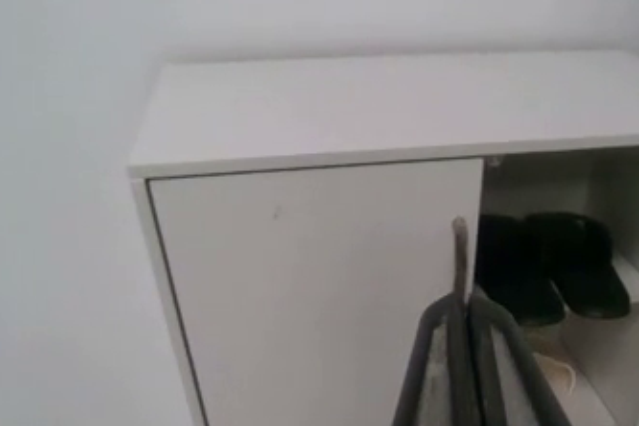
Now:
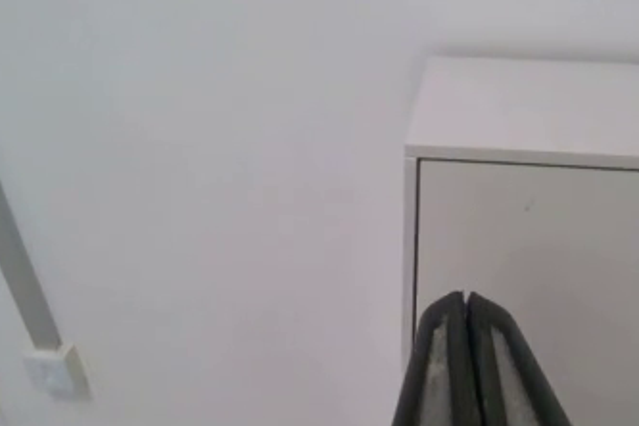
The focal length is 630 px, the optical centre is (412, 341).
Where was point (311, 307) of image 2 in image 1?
[96, 349]
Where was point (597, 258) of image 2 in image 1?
[359, 254]
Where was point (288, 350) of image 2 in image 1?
[81, 398]
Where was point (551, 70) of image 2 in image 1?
[293, 69]
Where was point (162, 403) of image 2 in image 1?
out of view
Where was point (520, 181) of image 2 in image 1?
[261, 189]
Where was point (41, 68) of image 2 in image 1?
out of view
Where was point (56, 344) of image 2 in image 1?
out of view
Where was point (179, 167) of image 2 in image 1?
out of view
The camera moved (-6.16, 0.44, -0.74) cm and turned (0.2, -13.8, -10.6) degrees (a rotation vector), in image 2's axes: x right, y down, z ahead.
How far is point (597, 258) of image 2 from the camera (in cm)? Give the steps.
Same point in image 1: (359, 254)
Lens distortion: small
Corrected for the turn = (359, 254) rotated by (-0.2, 13.8, 10.6) degrees = (528, 261)
Parallax in x = 528 - 597 = -69 px
Pixels from centre = 528 - 412 = 116 px
Depth = (focal length * move right - pixels from centre * move ahead) / parallax = (630 * (-6.16) - 116 * (-0.74)) / (-69) = (-3880.8 - (-85.84)) / (-69) = -3794.96 / (-69) = 55.0 cm
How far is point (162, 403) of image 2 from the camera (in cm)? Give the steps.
Same point in image 1: out of view, so can't triangulate
Depth by eye ~ 110.8 cm
